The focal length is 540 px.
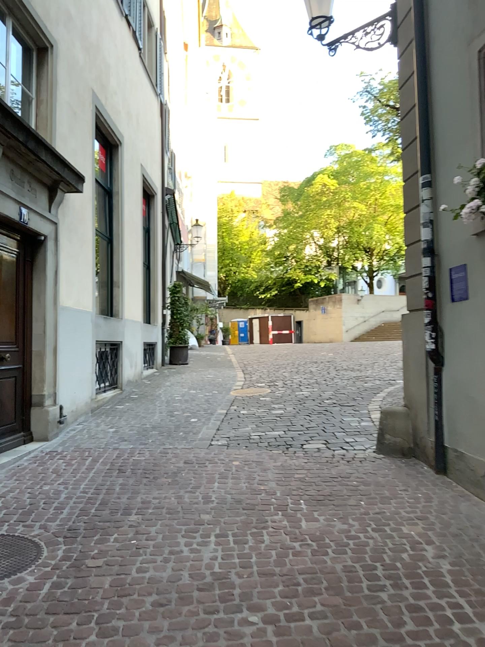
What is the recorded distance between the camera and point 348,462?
4.99 metres

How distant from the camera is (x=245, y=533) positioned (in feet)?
11.3

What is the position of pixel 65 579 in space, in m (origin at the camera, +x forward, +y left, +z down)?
(2.94, 0.96, 1.43)

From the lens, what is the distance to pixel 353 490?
4211 millimetres

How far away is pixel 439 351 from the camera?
4676mm

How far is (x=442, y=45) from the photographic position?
4.29 m

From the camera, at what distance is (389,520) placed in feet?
11.8

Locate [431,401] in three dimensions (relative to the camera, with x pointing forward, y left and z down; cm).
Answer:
(475, -169, 76)

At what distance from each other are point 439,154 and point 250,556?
136 inches

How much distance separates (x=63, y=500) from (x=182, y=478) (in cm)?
99

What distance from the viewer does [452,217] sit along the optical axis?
14.4ft

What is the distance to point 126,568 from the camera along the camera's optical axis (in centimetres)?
303

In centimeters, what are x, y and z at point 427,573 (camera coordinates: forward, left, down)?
(287, -99, 137)

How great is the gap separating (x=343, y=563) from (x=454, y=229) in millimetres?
2748

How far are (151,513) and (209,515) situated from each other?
426 mm

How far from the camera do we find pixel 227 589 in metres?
2.78
